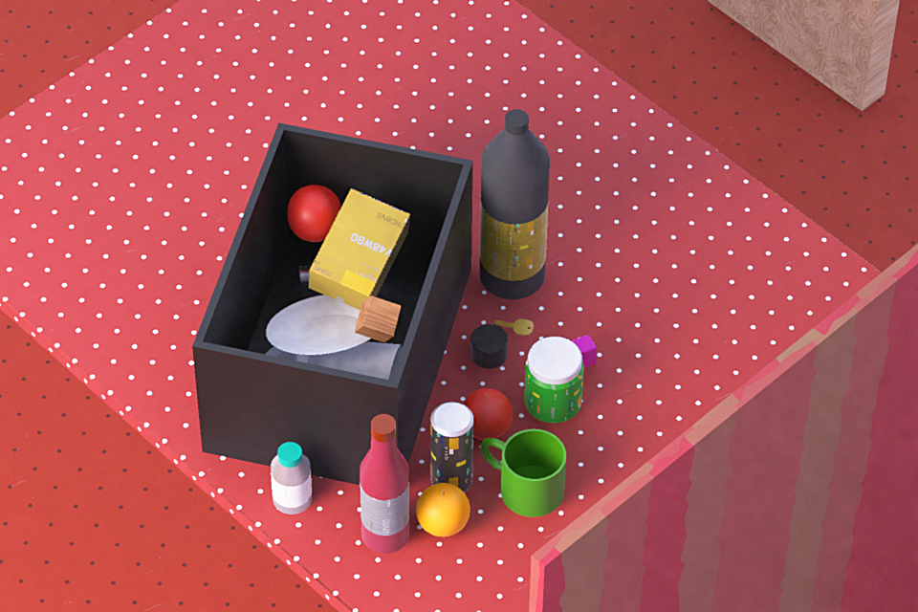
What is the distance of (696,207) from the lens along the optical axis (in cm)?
441.1

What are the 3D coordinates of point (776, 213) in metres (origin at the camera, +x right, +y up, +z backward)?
(0.432, 0.125, -4.405)

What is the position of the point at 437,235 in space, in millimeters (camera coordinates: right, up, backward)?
(-28, 93, -4289)

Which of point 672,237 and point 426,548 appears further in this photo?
point 672,237

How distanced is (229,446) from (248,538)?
93.0cm

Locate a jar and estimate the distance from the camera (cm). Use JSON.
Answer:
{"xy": [554, 380], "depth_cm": 410.8}

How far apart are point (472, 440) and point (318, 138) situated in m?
0.458

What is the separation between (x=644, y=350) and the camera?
4.257 meters

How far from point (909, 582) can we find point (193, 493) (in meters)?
1.227

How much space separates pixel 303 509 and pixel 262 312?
325mm

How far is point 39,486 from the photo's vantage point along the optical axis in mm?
5094

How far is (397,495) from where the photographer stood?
396.4 centimetres

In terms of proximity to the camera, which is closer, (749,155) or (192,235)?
(192,235)

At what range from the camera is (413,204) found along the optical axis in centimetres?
425.1

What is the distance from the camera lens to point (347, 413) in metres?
4.005

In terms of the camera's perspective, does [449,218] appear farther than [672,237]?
No

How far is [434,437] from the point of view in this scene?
4026mm

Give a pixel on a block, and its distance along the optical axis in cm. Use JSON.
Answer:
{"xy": [586, 350], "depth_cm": 421.1}

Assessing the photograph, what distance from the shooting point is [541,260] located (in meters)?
4.278
